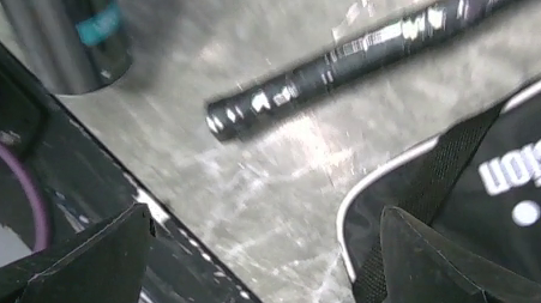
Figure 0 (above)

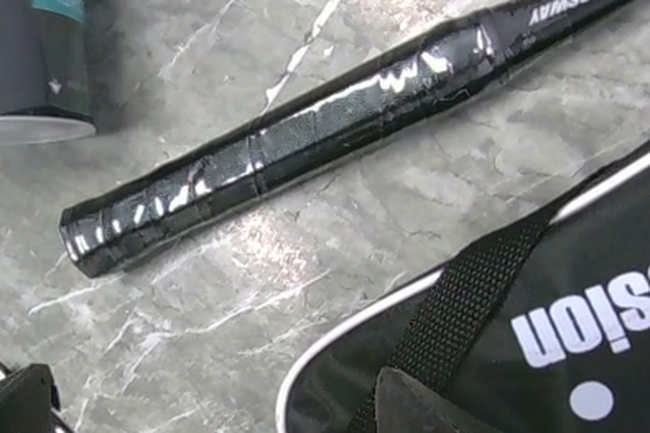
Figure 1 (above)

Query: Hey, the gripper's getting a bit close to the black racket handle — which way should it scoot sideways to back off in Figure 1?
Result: Left.
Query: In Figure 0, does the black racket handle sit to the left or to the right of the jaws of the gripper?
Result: Right.
